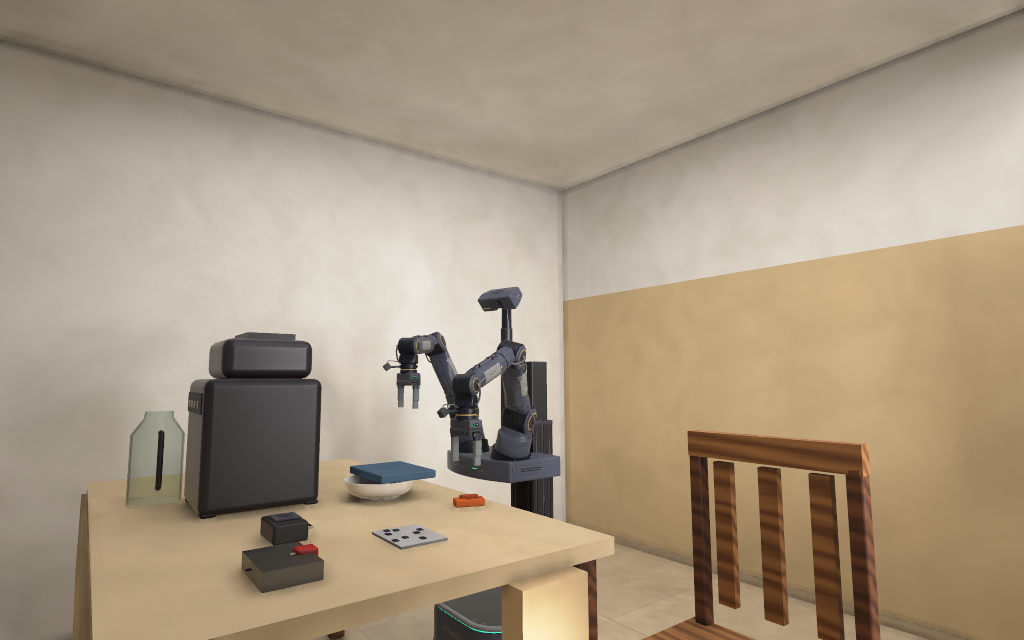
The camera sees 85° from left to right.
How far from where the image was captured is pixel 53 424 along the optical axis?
2.537m

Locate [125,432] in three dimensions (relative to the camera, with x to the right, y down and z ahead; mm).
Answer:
(-1870, 544, 2697)

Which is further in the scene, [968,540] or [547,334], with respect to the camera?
[547,334]

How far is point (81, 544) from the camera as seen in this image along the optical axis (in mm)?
1424

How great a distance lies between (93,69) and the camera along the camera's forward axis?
108.02 inches

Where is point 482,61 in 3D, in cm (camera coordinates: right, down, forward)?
(-14.5, -126.7, 273.2)

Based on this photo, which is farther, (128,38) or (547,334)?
(547,334)

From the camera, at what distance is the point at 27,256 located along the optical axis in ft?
8.309

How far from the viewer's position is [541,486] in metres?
2.387

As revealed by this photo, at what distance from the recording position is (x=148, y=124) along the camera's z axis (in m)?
2.866

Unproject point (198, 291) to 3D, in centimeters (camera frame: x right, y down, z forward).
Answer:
(-165.3, -15.0, 293.9)

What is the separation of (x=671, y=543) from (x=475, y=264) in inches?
89.98

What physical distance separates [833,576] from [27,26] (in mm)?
3630

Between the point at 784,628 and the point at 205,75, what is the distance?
3903mm

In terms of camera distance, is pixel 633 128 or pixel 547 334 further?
pixel 547 334

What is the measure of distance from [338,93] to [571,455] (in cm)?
298.6

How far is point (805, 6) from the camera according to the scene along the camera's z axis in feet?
7.663

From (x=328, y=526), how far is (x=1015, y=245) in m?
2.850

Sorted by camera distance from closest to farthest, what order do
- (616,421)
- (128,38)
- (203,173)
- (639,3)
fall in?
(639,3) < (128,38) < (203,173) < (616,421)

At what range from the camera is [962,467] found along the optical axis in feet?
7.936

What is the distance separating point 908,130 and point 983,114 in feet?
0.919

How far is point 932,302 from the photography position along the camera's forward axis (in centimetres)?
254.2

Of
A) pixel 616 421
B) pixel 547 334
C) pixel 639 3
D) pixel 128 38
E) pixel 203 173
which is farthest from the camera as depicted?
pixel 547 334
